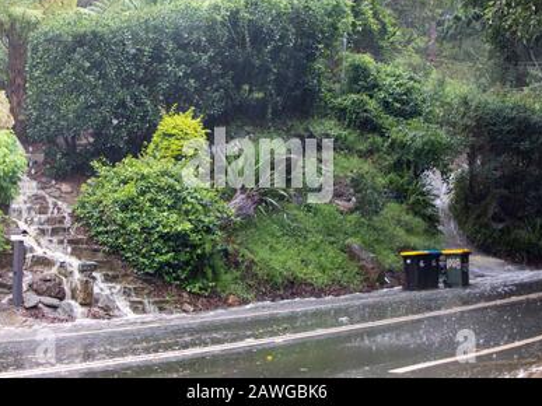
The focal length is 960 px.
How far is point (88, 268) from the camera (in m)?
18.359
